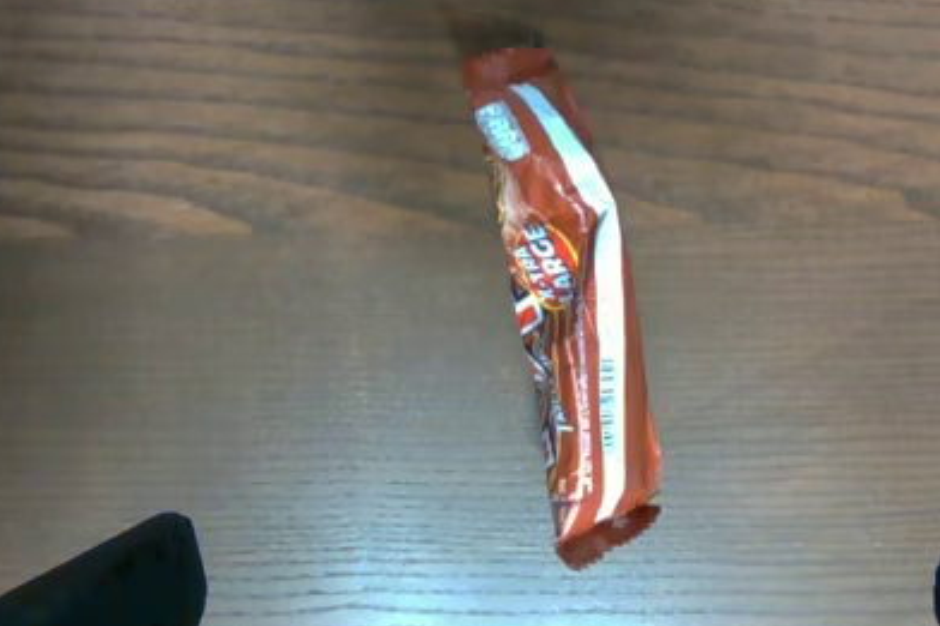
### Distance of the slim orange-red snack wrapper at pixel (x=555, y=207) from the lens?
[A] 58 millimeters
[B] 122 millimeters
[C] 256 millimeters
[C]

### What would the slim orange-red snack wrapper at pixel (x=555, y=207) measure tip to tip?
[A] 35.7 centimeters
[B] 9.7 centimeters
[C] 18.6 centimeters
[C]

